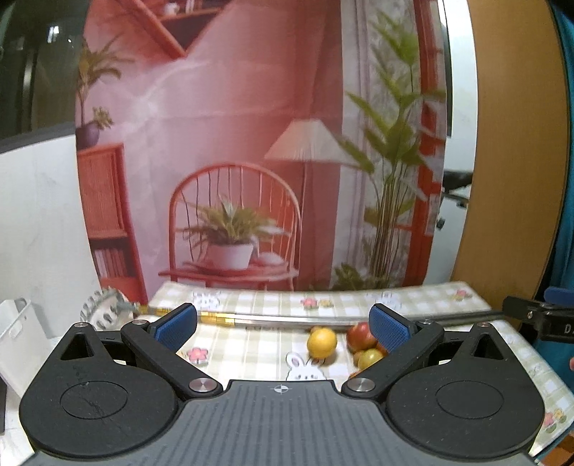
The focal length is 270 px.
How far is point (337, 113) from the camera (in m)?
0.702
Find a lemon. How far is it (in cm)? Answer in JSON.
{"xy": [322, 342], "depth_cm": 45.9}
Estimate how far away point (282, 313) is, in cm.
61.2
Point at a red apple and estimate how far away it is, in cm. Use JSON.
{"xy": [360, 335], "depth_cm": 47.0}
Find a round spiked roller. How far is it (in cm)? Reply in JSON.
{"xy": [104, 310], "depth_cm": 56.2}
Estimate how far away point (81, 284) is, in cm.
99.0
